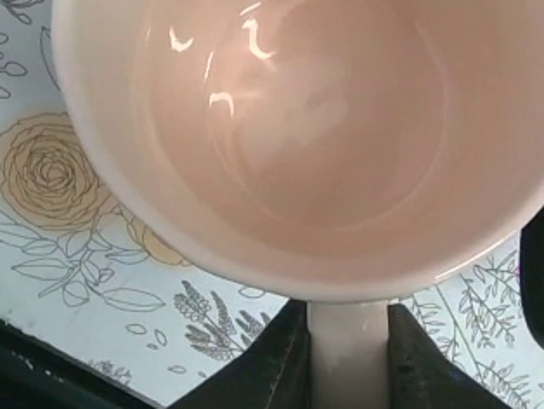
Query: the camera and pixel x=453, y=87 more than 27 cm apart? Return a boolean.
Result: false
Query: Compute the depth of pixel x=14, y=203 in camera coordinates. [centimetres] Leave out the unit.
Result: 22.9
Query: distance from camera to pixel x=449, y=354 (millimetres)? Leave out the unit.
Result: 252
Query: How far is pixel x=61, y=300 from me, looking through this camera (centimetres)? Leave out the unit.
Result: 24.0
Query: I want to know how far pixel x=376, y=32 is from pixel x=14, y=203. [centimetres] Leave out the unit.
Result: 14.2
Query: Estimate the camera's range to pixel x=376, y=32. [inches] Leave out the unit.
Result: 5.4
